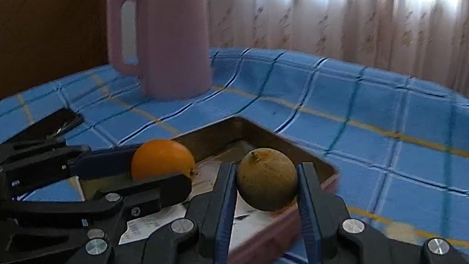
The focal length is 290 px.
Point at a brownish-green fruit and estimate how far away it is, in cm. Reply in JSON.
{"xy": [268, 180], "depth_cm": 10.6}
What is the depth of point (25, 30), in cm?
77.7
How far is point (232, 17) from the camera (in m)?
1.113
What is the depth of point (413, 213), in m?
0.239
